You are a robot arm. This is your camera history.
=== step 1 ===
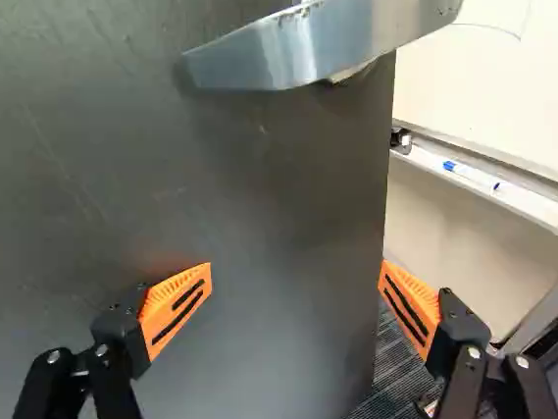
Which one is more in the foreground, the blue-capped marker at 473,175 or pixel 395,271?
Pixel 395,271.
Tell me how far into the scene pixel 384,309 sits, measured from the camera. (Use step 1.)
38.2 inches.
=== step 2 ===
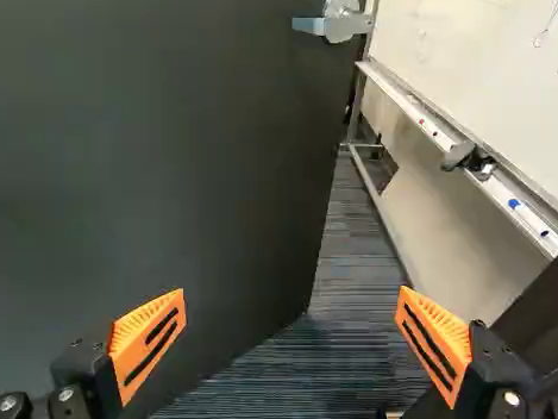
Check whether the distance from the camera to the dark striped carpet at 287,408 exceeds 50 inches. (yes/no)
No.
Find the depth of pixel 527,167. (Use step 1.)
16.5 inches.
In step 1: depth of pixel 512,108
16.5 inches.
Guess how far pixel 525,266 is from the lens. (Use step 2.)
31.5 inches.
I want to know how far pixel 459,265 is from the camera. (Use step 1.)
31.4 inches.
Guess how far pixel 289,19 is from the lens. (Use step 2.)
19.6 inches.
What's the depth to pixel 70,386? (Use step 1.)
3.9 inches.
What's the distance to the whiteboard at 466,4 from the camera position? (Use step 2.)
36.8 inches.
